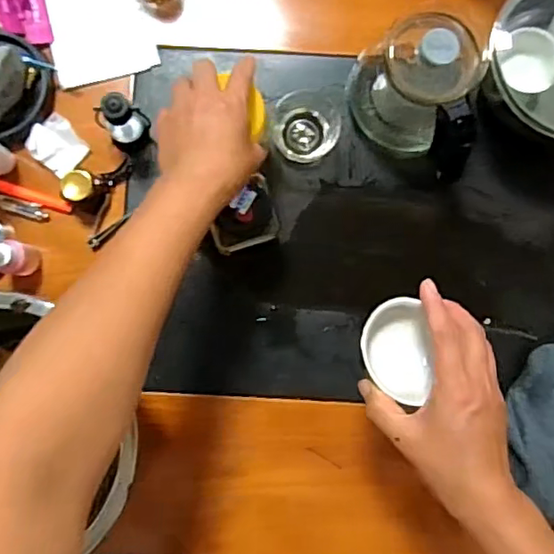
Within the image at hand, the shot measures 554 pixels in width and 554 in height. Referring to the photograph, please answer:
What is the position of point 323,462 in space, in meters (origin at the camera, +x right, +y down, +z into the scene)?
(0.047, 0.189, 0.596)

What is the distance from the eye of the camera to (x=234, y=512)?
596mm

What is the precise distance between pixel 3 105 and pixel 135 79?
13.8cm

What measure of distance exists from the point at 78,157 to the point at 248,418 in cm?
32.9

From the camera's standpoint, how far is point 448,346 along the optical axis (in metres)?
0.423

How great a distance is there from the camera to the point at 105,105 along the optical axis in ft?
1.701

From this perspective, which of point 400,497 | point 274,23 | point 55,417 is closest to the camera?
point 55,417

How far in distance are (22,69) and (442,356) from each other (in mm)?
496

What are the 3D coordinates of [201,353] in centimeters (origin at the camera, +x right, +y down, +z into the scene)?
(-7.9, 7.9, 60.2)

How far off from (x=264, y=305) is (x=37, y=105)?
1.053 ft

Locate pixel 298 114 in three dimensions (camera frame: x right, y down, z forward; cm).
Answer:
(2.3, -17.4, 60.8)

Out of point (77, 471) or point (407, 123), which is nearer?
point (77, 471)

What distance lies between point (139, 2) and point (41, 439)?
1.645 ft

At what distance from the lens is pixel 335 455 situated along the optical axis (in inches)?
23.42

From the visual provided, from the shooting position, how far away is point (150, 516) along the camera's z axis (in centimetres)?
58.0

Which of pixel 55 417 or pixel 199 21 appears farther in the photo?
pixel 199 21

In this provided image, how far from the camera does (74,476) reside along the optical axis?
300 millimetres

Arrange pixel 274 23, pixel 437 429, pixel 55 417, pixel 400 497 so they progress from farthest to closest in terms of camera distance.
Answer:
pixel 274 23 > pixel 400 497 > pixel 437 429 > pixel 55 417

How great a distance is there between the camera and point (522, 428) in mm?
558

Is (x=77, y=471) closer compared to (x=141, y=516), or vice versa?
(x=77, y=471)

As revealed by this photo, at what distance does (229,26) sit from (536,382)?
0.495 m

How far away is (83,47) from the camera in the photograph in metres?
0.611

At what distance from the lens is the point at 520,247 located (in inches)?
24.06
